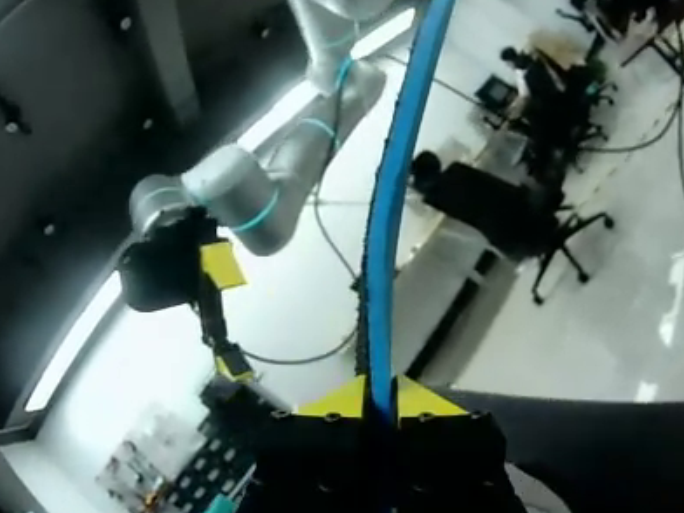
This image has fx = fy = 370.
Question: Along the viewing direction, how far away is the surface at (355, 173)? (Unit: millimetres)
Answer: About 3488 millimetres.

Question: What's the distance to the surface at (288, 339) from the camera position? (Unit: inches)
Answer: About 117.7 inches.

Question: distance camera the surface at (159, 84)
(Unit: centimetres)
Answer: About 233.0 centimetres.

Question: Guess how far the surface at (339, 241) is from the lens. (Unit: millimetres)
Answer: About 3260 millimetres.

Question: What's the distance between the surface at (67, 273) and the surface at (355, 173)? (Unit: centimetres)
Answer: About 288.7 centimetres.

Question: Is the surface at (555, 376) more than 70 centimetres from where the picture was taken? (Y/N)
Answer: Y.

